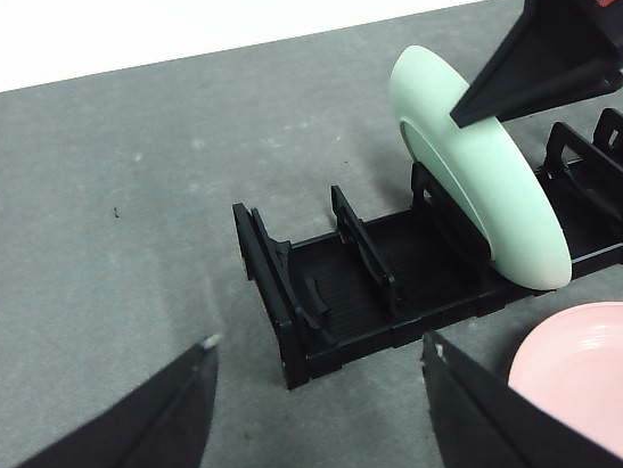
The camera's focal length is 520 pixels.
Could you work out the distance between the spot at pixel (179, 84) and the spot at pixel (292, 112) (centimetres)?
Roughly 16.0 centimetres

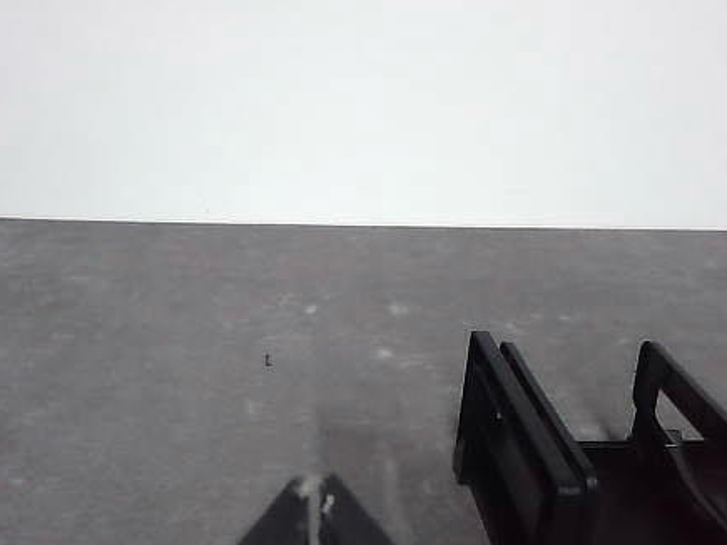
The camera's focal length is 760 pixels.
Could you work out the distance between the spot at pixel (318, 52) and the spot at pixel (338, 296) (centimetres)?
Roughly 24.7 centimetres

